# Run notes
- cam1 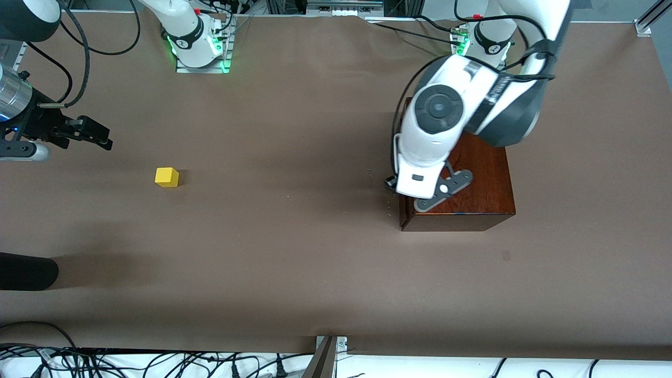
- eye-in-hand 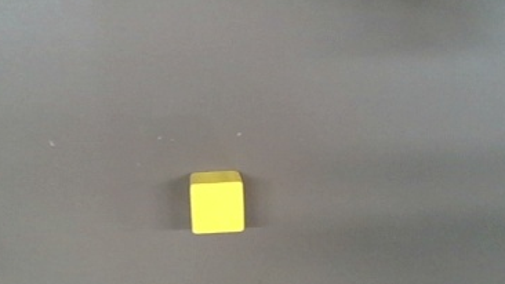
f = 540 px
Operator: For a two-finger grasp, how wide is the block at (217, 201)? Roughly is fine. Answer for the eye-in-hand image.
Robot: 5 cm
